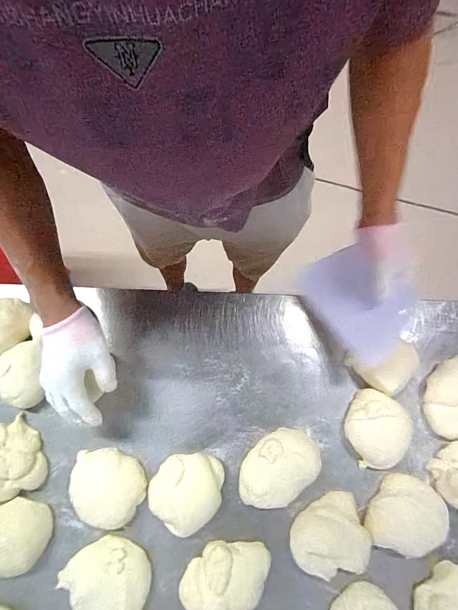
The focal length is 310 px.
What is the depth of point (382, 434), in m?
0.47
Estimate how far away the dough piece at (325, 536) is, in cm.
43.8
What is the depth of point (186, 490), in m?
0.43
